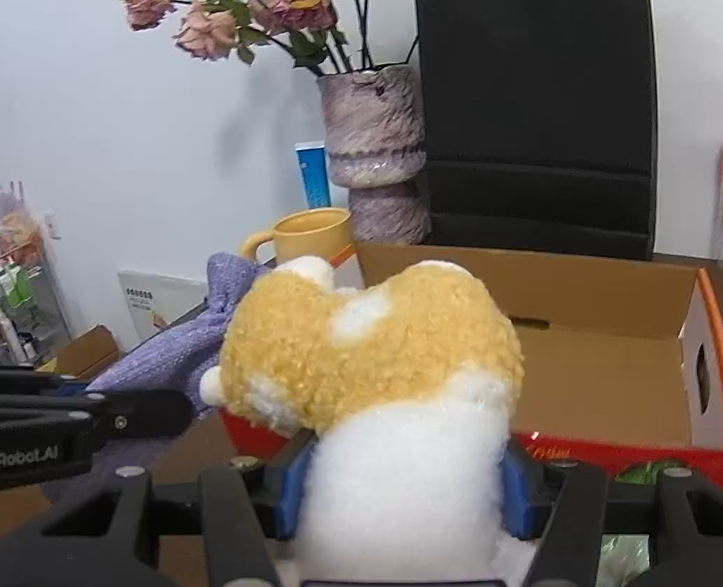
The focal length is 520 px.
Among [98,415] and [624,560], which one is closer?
[98,415]

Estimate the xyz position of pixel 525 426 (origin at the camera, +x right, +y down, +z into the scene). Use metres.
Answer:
(0.114, 0.093, 0.344)

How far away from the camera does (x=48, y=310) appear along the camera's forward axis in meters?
1.726

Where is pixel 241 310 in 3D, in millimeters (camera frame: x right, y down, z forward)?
(-38, 5, 161)

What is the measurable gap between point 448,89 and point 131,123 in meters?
0.812

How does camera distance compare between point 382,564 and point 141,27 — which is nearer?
point 382,564

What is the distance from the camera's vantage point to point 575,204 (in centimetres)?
50.0

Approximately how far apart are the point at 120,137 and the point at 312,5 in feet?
2.609

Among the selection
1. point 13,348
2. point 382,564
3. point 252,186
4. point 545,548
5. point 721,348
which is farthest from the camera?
point 13,348

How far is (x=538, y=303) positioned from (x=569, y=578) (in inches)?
16.38

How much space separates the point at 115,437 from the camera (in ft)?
0.563

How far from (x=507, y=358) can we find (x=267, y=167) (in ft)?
2.696

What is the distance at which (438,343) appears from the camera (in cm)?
12.4

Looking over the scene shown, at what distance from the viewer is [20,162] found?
1467 mm

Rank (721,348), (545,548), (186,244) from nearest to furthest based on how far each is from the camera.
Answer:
(545,548) < (721,348) < (186,244)

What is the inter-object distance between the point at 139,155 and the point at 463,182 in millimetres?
816

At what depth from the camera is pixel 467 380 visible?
119mm

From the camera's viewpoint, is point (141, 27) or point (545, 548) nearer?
point (545, 548)

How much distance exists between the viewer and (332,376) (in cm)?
13.2

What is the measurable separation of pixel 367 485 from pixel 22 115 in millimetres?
1761

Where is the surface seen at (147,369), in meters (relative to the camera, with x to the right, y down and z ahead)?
(-0.086, 0.029, 0.195)

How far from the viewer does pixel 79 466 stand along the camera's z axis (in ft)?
0.472

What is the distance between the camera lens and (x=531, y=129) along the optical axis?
495mm
